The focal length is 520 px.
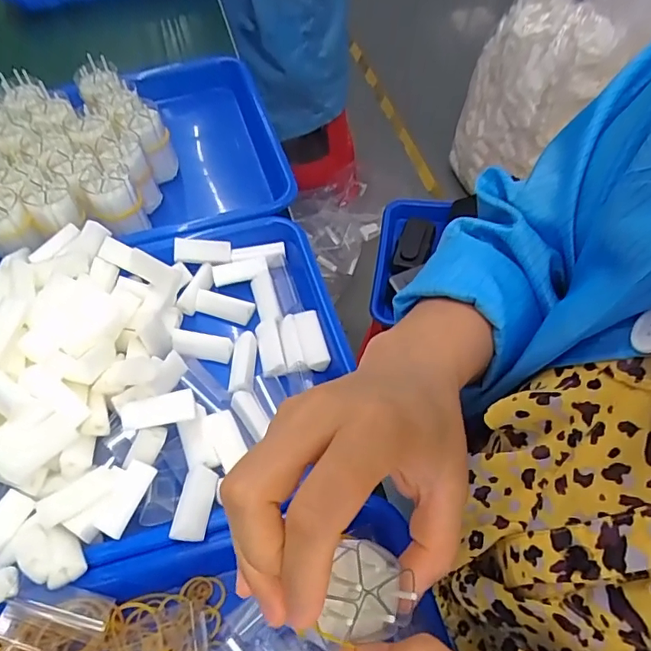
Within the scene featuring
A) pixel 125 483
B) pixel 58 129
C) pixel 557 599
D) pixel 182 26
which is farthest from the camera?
pixel 182 26

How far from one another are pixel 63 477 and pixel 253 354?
15.1 centimetres

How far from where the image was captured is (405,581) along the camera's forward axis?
187 millimetres

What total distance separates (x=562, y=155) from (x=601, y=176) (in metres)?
0.046

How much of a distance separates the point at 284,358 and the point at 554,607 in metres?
0.231

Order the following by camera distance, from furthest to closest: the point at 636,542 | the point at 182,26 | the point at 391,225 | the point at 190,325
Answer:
the point at 391,225 → the point at 182,26 → the point at 190,325 → the point at 636,542

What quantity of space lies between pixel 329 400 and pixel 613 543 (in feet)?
0.432

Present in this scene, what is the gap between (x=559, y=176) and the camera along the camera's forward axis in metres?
0.301

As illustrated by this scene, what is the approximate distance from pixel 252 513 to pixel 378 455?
4.6cm

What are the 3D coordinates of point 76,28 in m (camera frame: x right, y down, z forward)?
(-0.340, -0.396, 0.750)

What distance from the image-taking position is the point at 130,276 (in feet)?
1.355

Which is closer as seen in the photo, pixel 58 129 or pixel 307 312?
pixel 307 312

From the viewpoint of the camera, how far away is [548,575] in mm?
222

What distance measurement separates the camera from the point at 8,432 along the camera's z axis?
0.970 feet

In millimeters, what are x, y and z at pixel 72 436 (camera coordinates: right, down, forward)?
(-158, 71, 311)

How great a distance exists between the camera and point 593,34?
3.669 ft

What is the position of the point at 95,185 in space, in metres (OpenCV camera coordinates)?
(-0.185, -0.109, 0.426)

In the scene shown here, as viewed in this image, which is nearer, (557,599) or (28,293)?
(557,599)

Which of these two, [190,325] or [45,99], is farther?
[45,99]

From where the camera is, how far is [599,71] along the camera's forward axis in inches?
44.98

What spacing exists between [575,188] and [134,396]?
28.2 centimetres

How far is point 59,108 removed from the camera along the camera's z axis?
1.634 ft

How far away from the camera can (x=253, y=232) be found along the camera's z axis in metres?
0.451
